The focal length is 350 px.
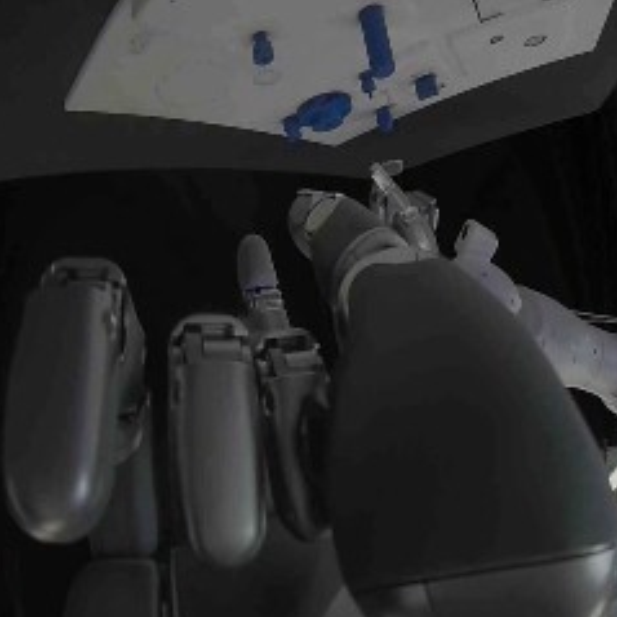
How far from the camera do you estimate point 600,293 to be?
3.641 feet

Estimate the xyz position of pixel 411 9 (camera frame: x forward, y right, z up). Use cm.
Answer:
(19.2, 6.6, 16.2)

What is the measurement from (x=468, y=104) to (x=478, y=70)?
0.146 metres

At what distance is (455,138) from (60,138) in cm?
65.0

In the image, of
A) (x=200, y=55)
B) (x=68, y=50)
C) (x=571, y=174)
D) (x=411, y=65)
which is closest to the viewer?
(x=68, y=50)

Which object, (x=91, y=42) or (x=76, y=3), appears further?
(x=91, y=42)

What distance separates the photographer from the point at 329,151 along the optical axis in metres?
0.539

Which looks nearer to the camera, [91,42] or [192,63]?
[91,42]

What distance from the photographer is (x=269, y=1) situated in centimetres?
16.4

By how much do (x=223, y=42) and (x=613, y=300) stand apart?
159.8 centimetres

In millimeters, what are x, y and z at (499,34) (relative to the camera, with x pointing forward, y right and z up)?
(240, 165, 196)

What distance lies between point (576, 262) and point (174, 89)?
1418 mm

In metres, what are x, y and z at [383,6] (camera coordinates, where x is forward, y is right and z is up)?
(0.186, 0.044, 0.155)

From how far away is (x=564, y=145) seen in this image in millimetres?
1056

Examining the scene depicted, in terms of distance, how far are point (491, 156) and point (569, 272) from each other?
1.582ft

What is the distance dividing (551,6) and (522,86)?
8.99 inches

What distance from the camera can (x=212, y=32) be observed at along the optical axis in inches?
6.97

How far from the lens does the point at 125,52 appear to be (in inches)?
7.27

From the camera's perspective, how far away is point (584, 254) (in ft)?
3.619

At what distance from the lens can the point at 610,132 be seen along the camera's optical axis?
3.193 feet

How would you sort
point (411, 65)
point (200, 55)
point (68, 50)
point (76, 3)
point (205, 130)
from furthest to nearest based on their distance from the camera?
point (205, 130) > point (411, 65) > point (200, 55) > point (68, 50) > point (76, 3)

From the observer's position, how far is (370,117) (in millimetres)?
423
